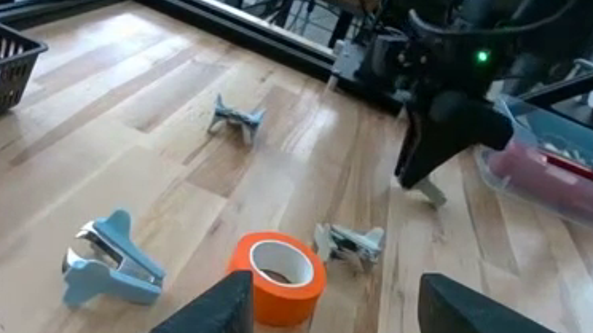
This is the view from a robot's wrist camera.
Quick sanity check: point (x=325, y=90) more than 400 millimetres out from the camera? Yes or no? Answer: yes
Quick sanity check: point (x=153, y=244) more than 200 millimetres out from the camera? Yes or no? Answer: yes
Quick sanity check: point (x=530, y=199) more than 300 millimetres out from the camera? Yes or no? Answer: yes
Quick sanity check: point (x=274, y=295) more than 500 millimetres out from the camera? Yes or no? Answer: no
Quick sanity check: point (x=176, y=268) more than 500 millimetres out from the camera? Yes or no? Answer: no
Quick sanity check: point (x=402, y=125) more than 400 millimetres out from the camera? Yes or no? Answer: yes
